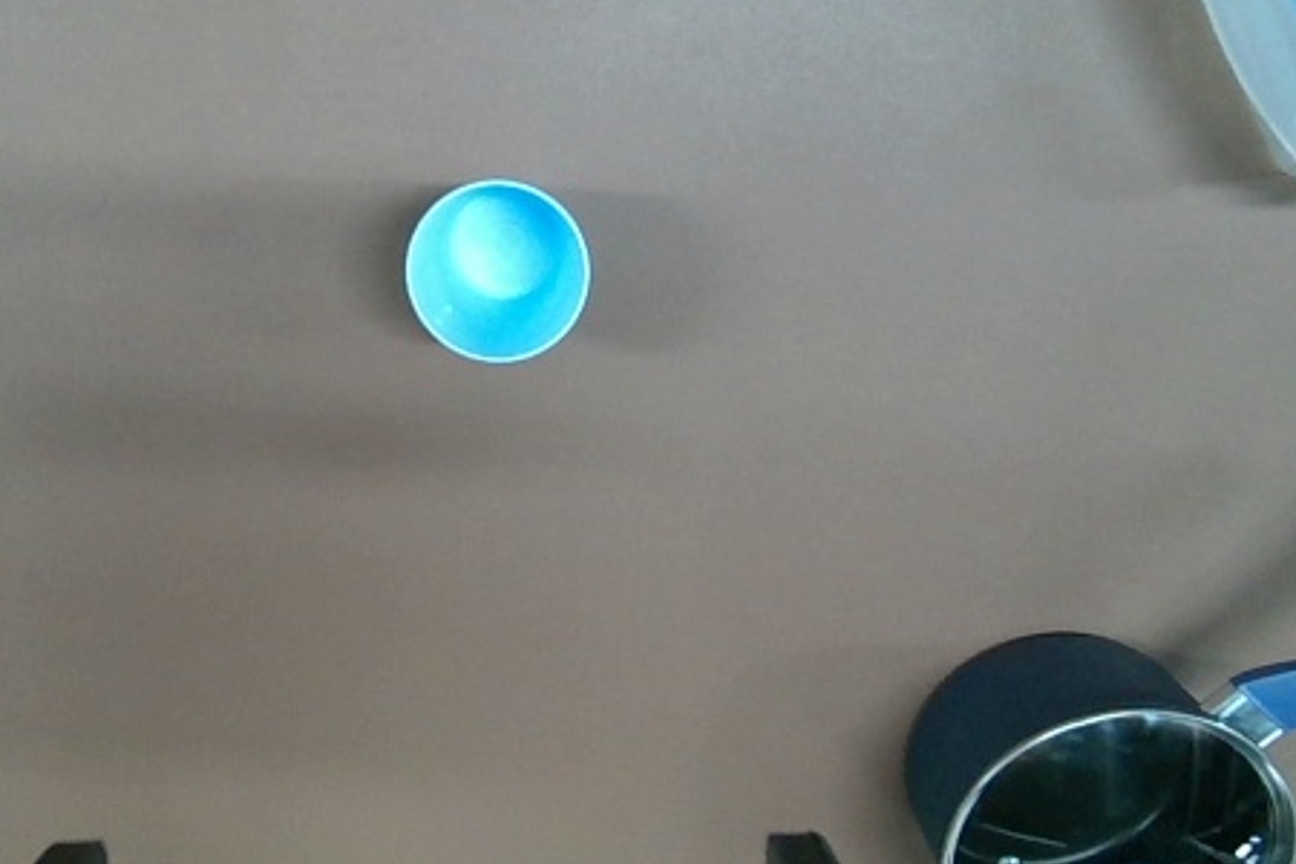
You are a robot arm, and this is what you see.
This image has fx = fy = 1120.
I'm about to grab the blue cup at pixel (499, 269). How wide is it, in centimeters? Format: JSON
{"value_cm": 8.1}

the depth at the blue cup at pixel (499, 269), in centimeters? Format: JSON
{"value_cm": 52.2}

